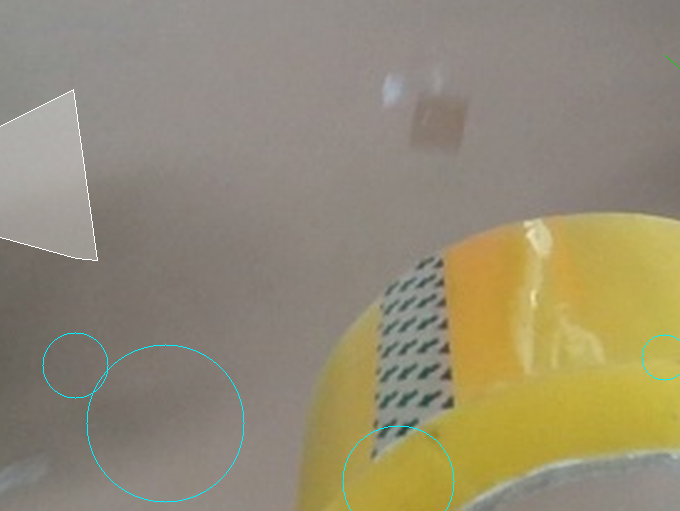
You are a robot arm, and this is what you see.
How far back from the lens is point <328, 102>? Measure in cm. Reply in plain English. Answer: Looking through the camera, point <328, 102> is about 43 centimeters away.
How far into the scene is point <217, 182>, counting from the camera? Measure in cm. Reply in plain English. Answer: The camera sees point <217, 182> at a depth of 42 centimeters.
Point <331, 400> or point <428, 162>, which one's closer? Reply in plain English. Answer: Looking at point <428, 162> and point <331, 400>, the camera sits closer to point <331, 400>.
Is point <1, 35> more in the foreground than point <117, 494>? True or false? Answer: true
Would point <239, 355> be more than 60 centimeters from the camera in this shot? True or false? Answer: false
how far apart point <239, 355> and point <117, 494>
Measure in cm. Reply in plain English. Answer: A string stretched from point <239, 355> to point <117, 494> would measure 8 centimeters.
